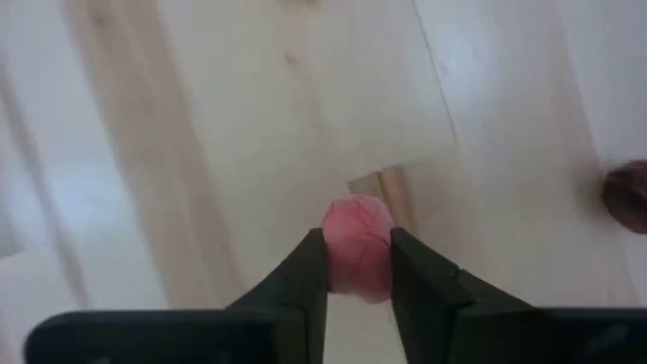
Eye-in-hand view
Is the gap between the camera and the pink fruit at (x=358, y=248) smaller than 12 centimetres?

Yes.

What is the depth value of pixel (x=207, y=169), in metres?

Pixel (x=207, y=169) sits about 0.13 metres away.

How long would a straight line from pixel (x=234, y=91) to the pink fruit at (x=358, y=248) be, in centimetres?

I'd say 8 centimetres.

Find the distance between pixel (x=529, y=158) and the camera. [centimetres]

That's 12 centimetres.

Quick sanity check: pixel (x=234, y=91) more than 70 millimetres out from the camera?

Yes.

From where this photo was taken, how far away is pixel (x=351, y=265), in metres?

About 0.09 metres.

